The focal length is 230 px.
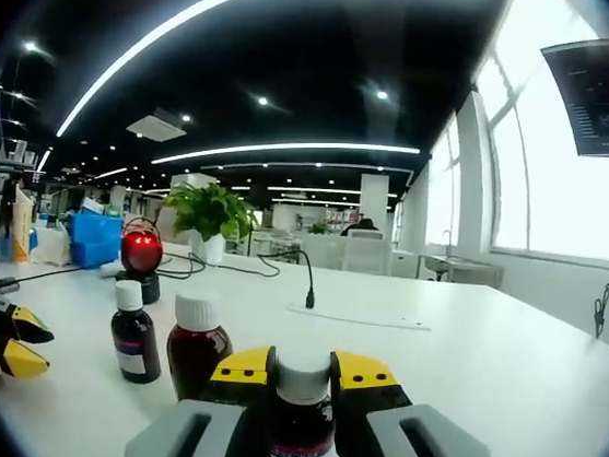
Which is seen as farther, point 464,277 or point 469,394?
point 464,277

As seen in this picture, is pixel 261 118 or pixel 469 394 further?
pixel 261 118

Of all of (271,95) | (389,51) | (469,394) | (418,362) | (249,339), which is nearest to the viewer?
(469,394)

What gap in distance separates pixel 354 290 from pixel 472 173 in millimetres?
2180

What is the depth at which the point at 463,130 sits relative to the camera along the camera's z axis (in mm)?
2106

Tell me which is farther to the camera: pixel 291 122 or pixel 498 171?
pixel 291 122

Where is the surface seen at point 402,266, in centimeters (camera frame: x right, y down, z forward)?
(118.3, 44.8, 257.7)

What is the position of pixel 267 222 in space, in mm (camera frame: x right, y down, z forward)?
(-819, -135, 5058)

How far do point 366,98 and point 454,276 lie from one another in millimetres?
2579

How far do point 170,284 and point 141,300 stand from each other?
380 millimetres

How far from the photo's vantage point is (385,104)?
2827mm

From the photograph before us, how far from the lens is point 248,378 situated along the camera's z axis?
0.235ft

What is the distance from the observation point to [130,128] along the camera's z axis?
122.07 inches

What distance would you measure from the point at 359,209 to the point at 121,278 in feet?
16.822

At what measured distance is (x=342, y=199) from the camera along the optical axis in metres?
5.243

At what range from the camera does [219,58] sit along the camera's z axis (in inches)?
82.89

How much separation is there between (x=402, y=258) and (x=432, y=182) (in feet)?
6.574

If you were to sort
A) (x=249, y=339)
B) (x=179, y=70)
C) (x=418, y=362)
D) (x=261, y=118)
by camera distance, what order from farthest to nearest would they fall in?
(x=261, y=118) > (x=179, y=70) > (x=249, y=339) > (x=418, y=362)

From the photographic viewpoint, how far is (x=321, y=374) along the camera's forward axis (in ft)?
0.284

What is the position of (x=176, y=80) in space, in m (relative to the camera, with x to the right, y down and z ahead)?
(-1.799, -2.091, 2.374)

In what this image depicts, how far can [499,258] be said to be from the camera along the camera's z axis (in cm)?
134.1

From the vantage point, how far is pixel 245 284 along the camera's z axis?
0.607 meters

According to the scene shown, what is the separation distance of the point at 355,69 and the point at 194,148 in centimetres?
377.5
